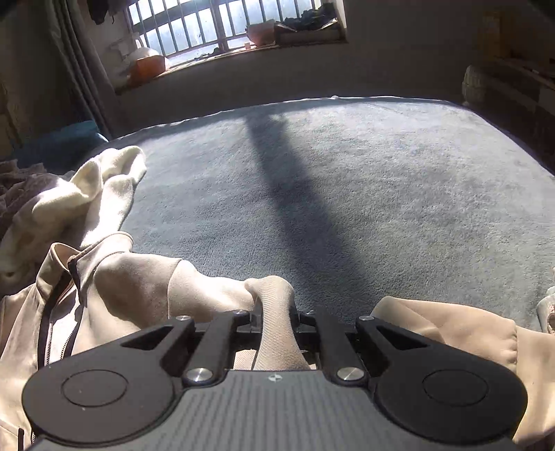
point <291, 59> camera depth - 1.084 meters
est. distance the sleeve at <208, 291> to point <396, 113> - 0.568 meters
point <145, 153> camera range - 0.597 meters
the sleeve at <208, 291> z-depth - 0.160 meters
